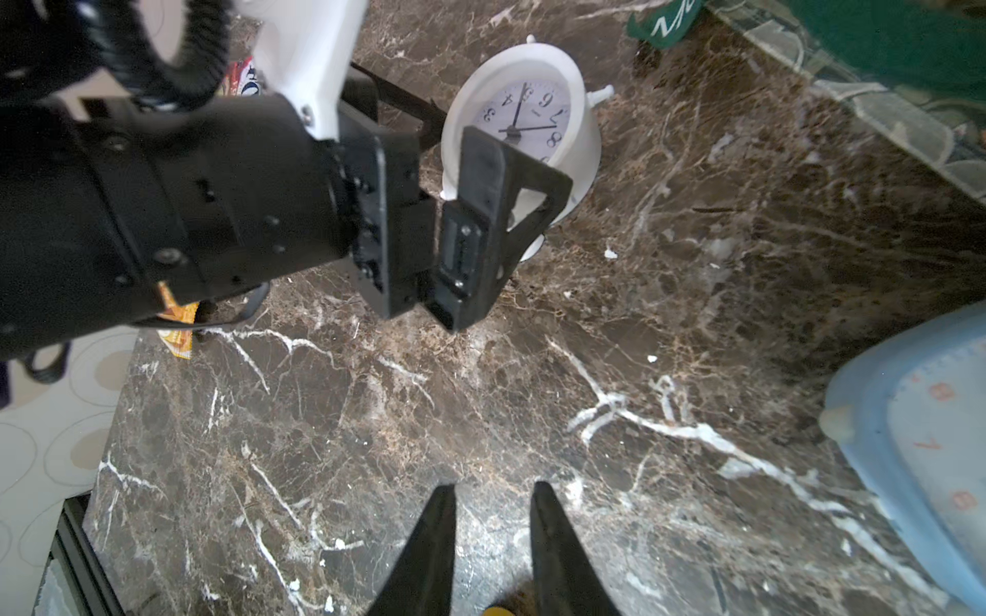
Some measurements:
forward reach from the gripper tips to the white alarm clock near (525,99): 164 millimeters
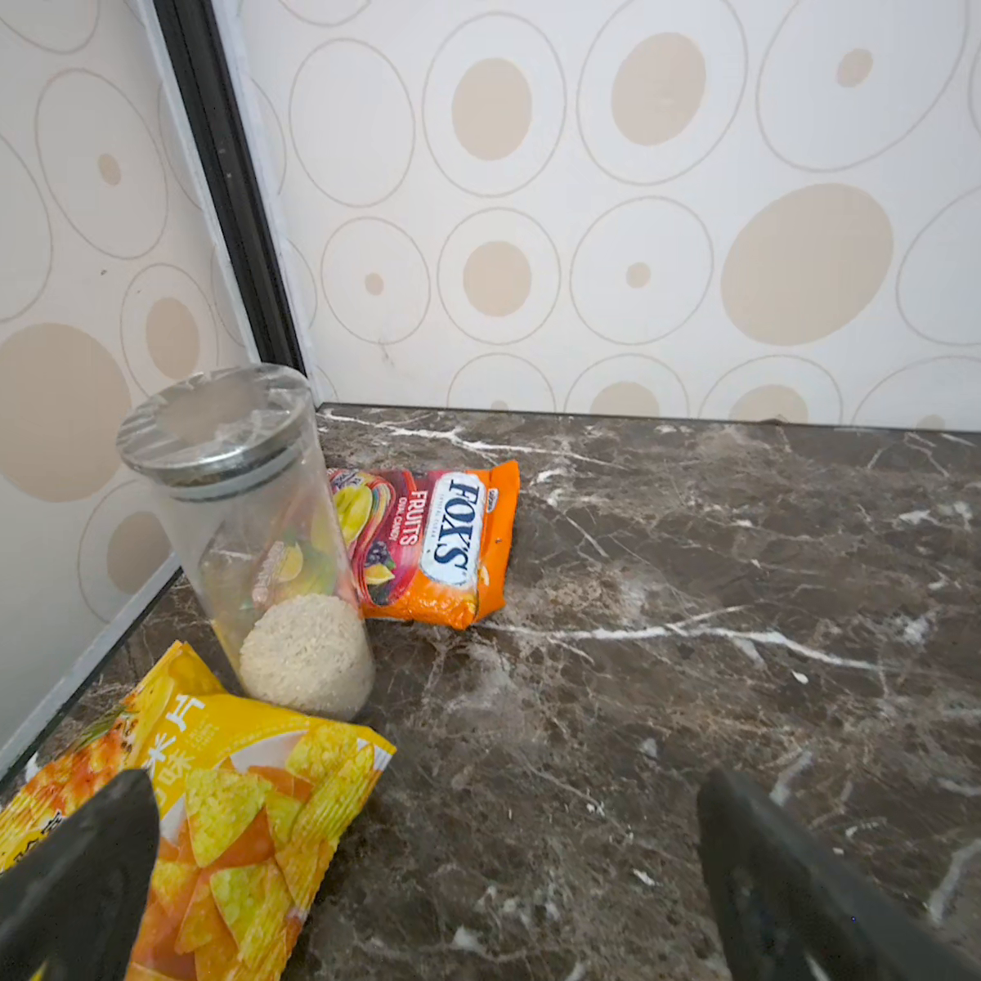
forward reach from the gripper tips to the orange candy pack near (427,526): 221 millimeters
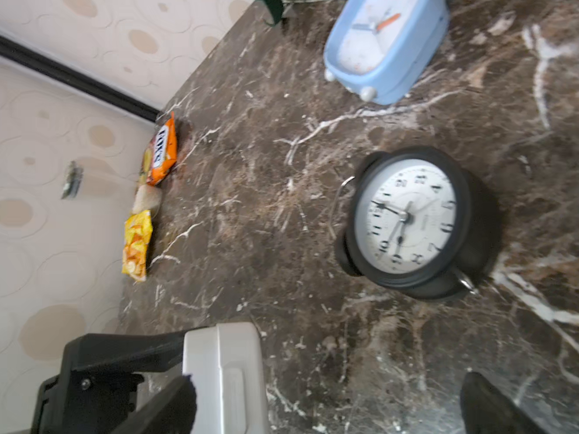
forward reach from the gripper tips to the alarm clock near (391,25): 208 millimeters
